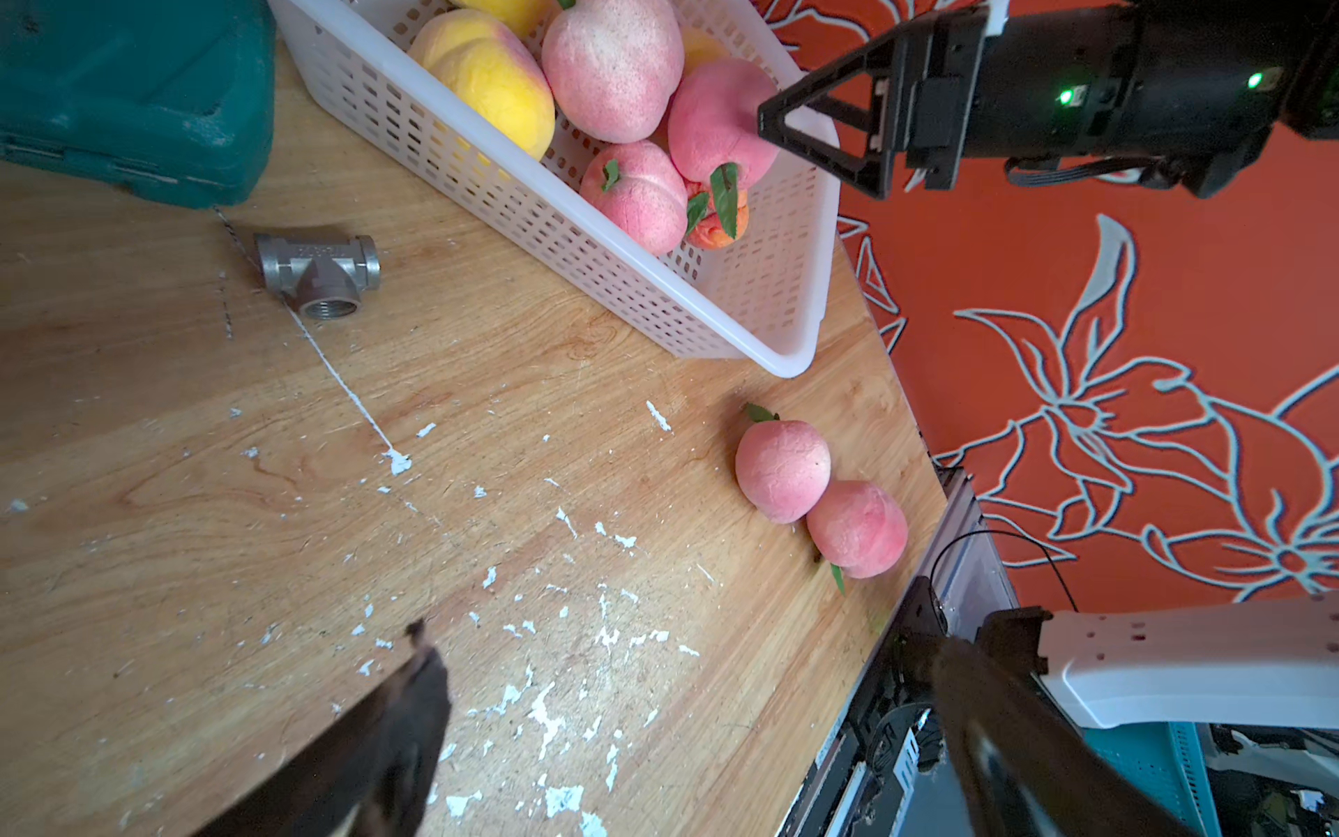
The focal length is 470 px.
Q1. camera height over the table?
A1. The camera is at 281 mm.

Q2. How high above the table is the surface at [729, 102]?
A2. It's 123 mm up.

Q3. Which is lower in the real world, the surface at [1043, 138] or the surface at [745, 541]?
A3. The surface at [745, 541] is lower.

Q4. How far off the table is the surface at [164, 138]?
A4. It's 47 mm up.

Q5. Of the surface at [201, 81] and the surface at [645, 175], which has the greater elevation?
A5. The surface at [645, 175] is higher.

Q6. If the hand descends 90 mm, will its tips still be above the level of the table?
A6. Yes

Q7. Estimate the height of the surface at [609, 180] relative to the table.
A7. Its height is 71 mm.

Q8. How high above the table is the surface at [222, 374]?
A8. Its height is 0 mm.

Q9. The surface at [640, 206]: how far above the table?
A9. It's 71 mm up.

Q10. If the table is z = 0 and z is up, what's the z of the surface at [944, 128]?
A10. It's 217 mm up.

